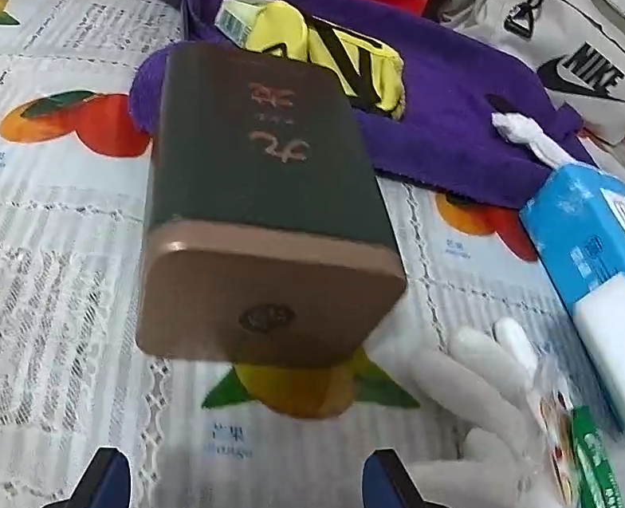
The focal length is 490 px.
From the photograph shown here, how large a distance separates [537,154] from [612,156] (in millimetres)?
273

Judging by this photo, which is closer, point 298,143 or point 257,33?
point 298,143

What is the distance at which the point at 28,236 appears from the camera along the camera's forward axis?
0.176 m

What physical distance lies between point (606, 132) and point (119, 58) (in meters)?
0.556

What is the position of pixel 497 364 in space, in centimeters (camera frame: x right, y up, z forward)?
(8.0, -4.4, 19.5)

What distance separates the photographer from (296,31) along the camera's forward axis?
0.845 ft

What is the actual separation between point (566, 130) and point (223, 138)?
34.8 centimetres

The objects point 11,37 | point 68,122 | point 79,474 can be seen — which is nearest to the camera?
point 79,474

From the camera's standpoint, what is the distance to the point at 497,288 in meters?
0.261

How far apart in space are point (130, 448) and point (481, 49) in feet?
1.516

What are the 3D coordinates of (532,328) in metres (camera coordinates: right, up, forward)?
(0.125, -0.037, 0.254)

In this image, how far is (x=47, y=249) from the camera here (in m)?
0.176

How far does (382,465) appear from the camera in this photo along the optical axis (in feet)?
0.334

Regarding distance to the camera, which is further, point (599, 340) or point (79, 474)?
point (599, 340)

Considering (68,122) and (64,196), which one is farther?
(68,122)

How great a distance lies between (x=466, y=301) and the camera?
0.244 meters

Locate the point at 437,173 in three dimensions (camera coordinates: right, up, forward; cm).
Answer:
(7.2, 4.8, 27.6)

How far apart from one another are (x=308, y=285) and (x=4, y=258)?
0.121 m

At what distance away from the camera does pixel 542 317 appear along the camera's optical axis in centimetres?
26.3

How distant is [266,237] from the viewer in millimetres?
135

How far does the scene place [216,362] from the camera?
17.2cm

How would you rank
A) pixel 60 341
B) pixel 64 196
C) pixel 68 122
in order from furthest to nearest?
1. pixel 68 122
2. pixel 64 196
3. pixel 60 341

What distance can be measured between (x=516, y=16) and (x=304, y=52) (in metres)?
0.314
